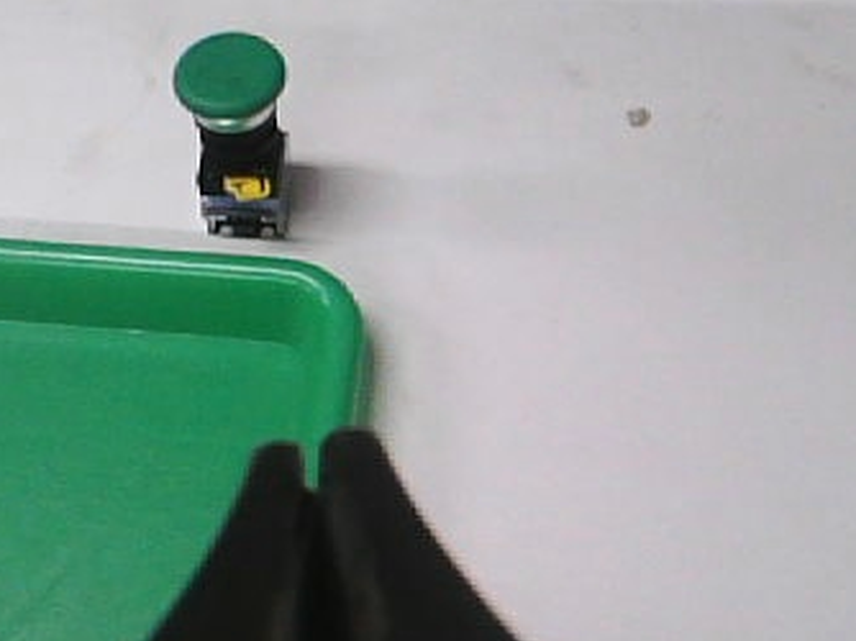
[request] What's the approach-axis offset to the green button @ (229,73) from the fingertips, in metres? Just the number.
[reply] 0.310
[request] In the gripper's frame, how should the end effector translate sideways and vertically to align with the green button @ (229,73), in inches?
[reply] left: 1.2, then down: 1.6
